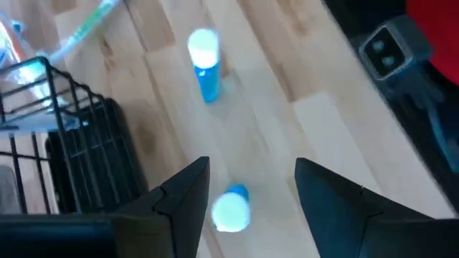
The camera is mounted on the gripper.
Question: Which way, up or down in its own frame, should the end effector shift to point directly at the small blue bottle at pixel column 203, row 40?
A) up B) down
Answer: A)

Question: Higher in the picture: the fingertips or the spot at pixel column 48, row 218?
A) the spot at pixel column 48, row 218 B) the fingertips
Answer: B)

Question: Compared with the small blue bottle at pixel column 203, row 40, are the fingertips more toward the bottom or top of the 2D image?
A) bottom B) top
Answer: A)

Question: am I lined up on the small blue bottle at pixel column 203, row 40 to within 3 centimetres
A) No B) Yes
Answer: A)

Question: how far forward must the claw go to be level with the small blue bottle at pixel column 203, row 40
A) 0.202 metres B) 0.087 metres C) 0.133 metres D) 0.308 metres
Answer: B)

